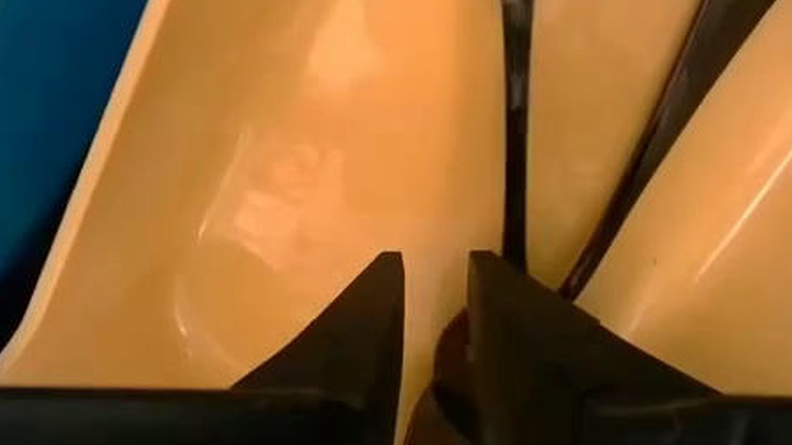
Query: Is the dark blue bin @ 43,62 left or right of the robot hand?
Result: left
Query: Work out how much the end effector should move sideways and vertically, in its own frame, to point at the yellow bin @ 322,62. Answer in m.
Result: 0.02 m left / 0.04 m up
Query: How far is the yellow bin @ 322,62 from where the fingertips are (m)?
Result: 0.05 m
